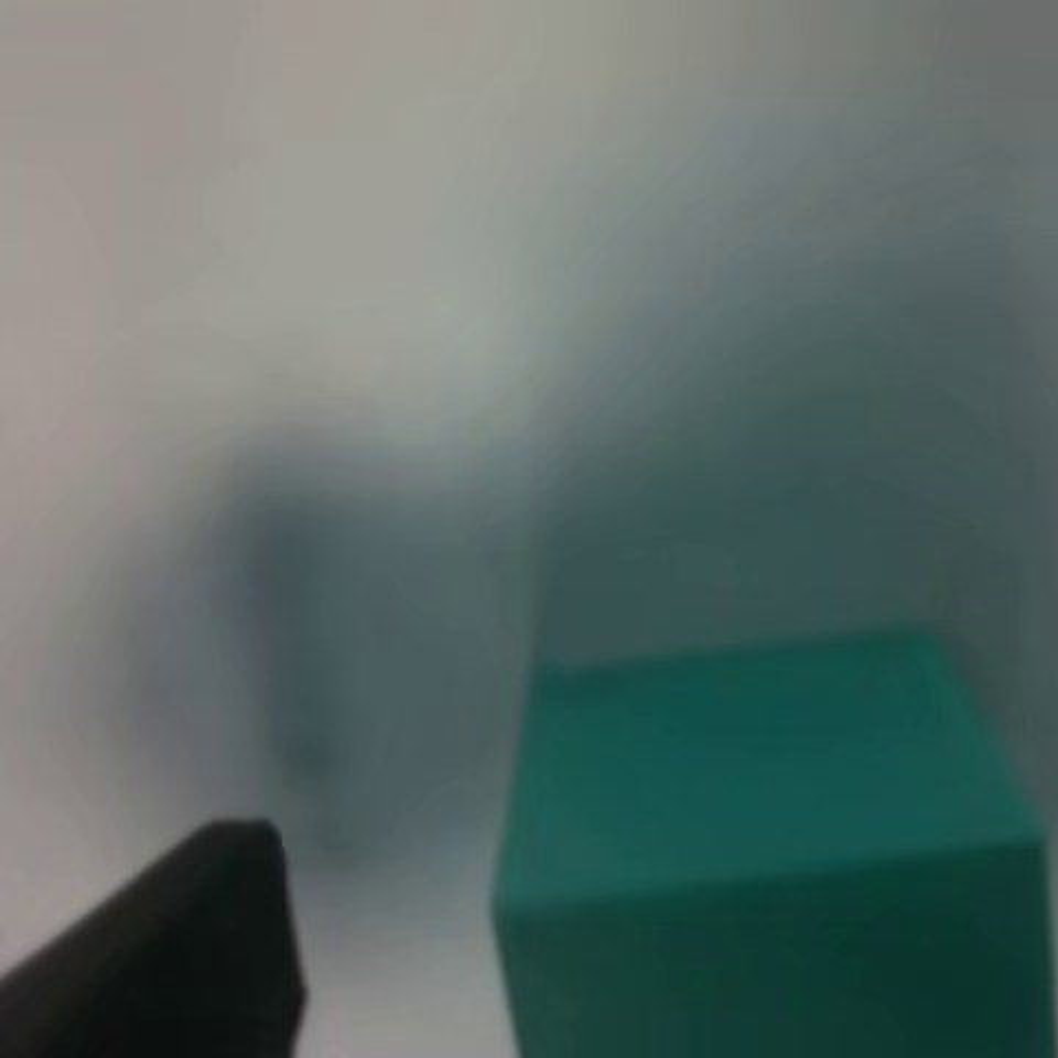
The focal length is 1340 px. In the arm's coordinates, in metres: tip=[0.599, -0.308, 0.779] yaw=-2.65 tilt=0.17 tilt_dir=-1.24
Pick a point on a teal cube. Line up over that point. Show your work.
Teal cube: at (772, 920)
Where the gripper would land: (737, 865)
Gap right in the picture ≈ 0.001 m
Gap up in the picture ≈ 0.005 m (measured parallel to the ground, though from here the point appears below the landing spot)
Picture right, in the arm's axes = (cos(yaw), sin(yaw)) = (cos(-2.65), sin(-2.65)) = (-0.882, -0.472)
Picture up, in the arm's axes = (-sin(yaw), cos(yaw)) = (0.472, -0.882)
Move = gap right × picture right + gap up × picture up = 0.001 × (-0.882, -0.472) + 0.005 × (0.472, -0.882) = (0.001, -0.005) m
New position = tip + move = (0.599, -0.308) + (0.001, -0.005) = (0.600, -0.313) m
Distance to move = √(0.001² + (-0.005)²) = 0.005 m
Lined up to begin with (within 0.02 m)? 0.005 < 0.02, so yes
